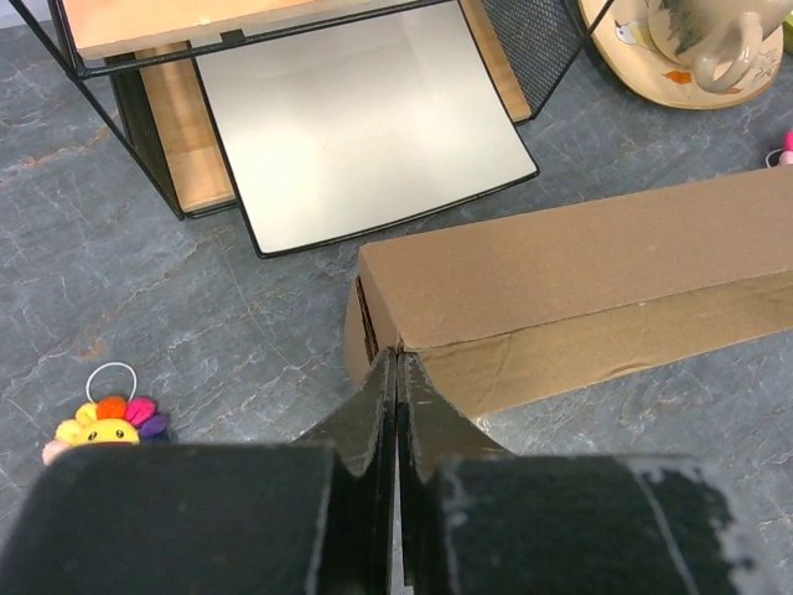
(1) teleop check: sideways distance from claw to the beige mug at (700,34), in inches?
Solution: Right by 9.4 inches
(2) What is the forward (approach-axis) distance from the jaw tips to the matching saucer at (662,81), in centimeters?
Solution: About 34.5 centimeters
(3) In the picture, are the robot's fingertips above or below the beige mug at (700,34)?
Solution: Below
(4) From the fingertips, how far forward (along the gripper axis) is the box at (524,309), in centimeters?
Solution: About 1.9 centimeters
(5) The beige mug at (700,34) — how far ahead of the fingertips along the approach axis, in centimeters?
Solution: About 32.6 centimeters
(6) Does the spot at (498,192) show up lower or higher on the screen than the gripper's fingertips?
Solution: Higher
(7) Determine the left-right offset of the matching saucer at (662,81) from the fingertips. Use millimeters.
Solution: Right by 234 millimeters
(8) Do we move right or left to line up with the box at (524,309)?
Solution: Right
